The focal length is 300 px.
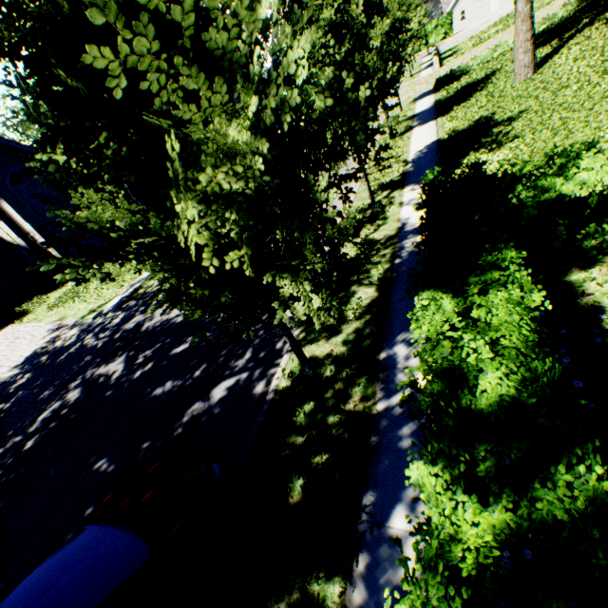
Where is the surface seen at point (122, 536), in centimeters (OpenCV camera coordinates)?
(-210, 268, 351)

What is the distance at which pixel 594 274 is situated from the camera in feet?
15.2

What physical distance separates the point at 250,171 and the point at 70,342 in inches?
592

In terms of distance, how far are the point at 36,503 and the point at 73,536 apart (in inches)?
151

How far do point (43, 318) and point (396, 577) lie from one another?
21.4 meters

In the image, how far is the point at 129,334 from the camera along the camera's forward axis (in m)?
11.1

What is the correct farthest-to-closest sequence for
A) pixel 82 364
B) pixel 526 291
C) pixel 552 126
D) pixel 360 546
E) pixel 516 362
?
pixel 82 364 > pixel 552 126 > pixel 360 546 > pixel 526 291 > pixel 516 362

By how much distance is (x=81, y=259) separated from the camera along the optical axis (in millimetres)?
3162

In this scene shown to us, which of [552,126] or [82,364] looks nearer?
[552,126]

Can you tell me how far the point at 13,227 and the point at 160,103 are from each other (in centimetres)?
2663

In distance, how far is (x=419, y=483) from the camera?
228 centimetres

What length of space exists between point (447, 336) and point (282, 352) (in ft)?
13.4

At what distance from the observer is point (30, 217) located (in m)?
20.3

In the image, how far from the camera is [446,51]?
128 feet

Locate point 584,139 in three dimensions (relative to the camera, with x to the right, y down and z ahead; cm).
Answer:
(695, -408, 752)

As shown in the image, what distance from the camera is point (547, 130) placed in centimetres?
890

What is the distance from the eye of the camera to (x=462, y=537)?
6.27ft

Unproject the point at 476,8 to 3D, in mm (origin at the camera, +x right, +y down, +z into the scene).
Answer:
(31709, -54421, 55906)

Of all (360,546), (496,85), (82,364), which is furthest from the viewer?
(496,85)

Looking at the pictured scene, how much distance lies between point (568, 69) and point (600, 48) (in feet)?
3.55

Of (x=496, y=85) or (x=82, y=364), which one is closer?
(x=82, y=364)

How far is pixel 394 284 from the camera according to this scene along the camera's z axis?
674 cm

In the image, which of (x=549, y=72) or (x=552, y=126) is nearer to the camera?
(x=552, y=126)
